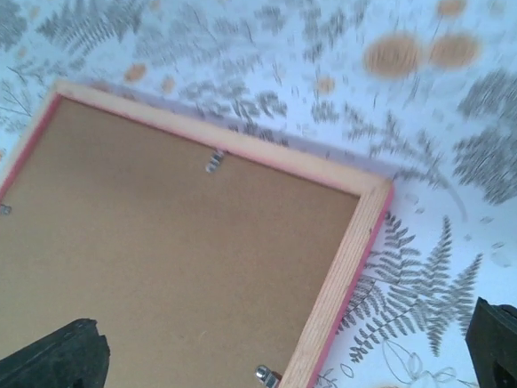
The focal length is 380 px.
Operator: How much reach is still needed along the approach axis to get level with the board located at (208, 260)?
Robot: 143 mm
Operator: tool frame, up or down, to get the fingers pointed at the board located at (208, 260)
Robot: down
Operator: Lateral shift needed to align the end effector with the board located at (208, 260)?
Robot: 54 mm left
